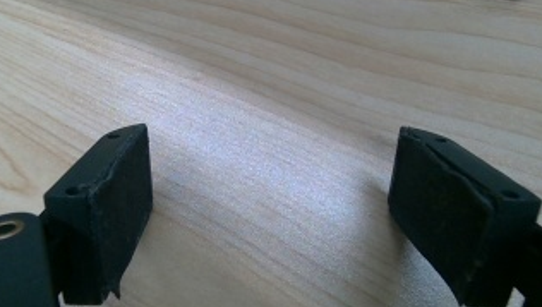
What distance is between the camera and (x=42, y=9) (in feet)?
0.43

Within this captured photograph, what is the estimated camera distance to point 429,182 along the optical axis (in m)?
0.08

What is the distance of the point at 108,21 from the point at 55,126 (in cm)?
4.6

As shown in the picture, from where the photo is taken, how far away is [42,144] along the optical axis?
0.11 meters

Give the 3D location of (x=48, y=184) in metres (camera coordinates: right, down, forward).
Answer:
(-0.064, 0.009, 0.103)

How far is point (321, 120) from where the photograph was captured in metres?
0.12

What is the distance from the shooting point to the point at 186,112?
4.61 inches

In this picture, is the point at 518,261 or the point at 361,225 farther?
the point at 361,225

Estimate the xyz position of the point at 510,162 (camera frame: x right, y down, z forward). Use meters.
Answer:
(0.072, 0.002, 0.118)

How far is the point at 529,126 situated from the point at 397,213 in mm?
57

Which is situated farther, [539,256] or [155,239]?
[155,239]

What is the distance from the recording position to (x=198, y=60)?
126 mm

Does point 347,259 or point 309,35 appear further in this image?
point 309,35

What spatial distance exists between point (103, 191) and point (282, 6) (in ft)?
0.34

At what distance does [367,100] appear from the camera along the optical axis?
0.12m

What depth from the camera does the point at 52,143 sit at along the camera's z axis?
10.9cm

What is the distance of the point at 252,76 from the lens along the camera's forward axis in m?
0.12

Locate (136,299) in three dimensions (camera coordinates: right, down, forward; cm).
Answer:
(-3.4, 3.6, 9.2)

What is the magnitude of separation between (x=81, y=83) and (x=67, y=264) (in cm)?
7.5

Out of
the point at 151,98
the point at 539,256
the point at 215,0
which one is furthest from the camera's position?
the point at 215,0

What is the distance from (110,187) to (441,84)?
0.363 feet

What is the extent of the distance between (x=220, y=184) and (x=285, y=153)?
0.071 feet

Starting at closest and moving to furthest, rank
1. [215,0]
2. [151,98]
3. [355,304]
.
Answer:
[355,304] → [151,98] → [215,0]
